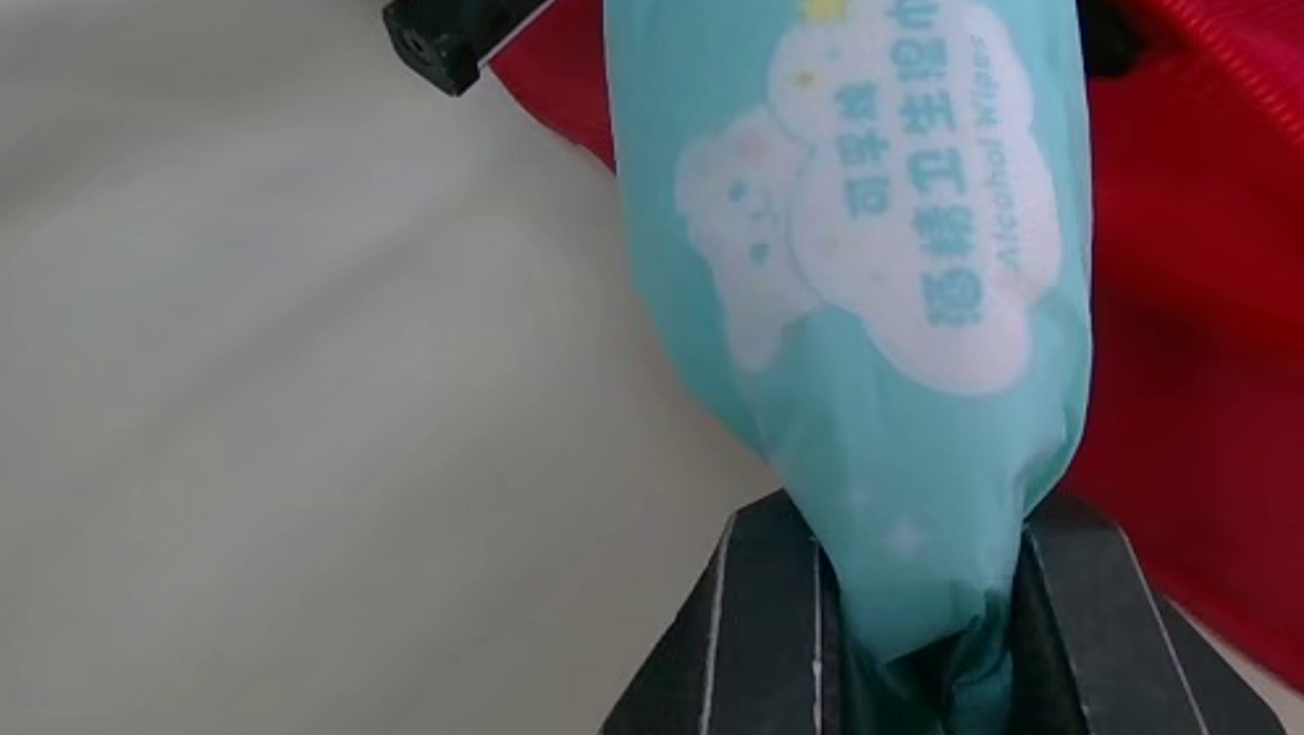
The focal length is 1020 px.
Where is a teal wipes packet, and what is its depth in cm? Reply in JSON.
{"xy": [848, 74], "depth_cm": 8.4}
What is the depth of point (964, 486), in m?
0.072
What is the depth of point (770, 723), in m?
0.061
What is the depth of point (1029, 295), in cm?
7.8
